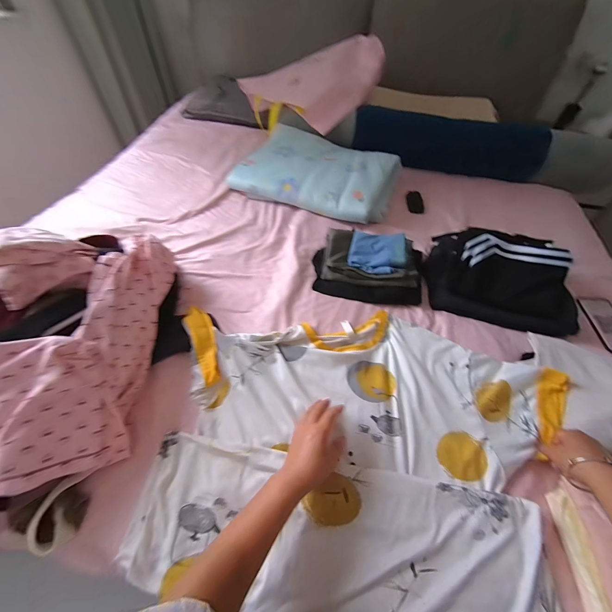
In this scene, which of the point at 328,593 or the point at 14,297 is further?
the point at 14,297

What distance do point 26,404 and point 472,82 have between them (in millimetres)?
2095

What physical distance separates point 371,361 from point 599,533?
0.399 meters

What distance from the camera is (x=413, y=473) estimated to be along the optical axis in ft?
1.556

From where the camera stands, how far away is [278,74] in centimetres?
112.8

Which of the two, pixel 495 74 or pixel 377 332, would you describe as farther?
pixel 495 74

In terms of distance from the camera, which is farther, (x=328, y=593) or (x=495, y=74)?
(x=495, y=74)

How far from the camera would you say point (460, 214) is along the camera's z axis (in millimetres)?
933

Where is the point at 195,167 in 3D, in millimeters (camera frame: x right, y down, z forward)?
(-423, -531, 1071)

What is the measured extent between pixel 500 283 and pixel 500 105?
1401mm

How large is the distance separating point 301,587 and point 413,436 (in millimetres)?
279

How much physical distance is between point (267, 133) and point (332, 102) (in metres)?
0.296

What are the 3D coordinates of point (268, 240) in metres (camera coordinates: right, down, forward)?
(-0.108, -0.188, 0.808)

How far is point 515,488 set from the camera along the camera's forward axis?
46.7 cm

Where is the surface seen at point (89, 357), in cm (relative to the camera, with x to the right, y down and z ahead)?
(-34.3, 8.2, 44.2)

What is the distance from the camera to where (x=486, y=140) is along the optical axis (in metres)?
1.040

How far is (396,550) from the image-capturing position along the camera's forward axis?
1.329 feet

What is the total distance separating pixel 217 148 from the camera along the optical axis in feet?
3.789

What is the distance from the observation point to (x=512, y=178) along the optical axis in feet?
3.445

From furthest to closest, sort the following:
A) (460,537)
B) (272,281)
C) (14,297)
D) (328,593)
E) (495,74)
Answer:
(495,74), (272,281), (14,297), (460,537), (328,593)

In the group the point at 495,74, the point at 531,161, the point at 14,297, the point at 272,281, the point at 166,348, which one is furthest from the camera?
the point at 495,74

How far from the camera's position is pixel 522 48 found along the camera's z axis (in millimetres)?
1227

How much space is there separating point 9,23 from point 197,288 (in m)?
1.274
